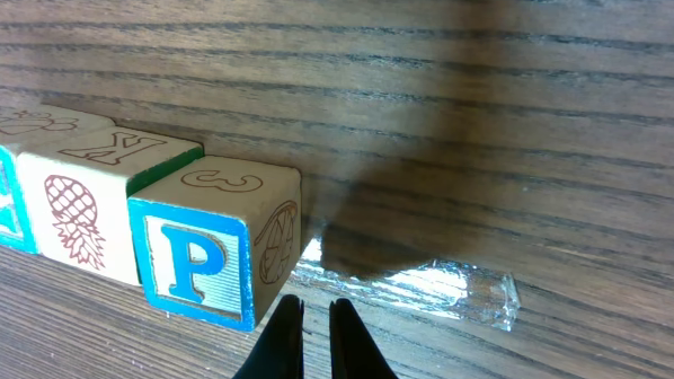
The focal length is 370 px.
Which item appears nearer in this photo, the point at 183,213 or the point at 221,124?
the point at 183,213

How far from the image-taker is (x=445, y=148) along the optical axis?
0.086m

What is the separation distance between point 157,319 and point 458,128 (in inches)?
5.09

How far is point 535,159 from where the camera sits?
0.082m

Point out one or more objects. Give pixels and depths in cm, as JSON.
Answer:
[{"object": "pineapple-picture cube", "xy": [78, 211], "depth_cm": 8.3}]

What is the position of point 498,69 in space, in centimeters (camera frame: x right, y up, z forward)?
(3.4, 2.5, 7.7)

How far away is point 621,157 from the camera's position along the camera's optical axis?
0.078 m

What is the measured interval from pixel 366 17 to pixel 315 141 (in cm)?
3.2

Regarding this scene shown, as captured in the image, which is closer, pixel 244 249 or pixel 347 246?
pixel 244 249

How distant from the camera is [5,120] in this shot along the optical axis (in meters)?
0.094

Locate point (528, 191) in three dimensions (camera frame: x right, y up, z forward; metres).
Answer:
(0.044, 0.000, 0.085)

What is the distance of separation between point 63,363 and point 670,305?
233 millimetres

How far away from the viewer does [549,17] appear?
71 millimetres

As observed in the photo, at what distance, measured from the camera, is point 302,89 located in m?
0.090

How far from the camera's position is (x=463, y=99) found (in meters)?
0.081

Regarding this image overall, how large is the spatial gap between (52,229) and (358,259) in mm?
79

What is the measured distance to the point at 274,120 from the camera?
0.310 ft
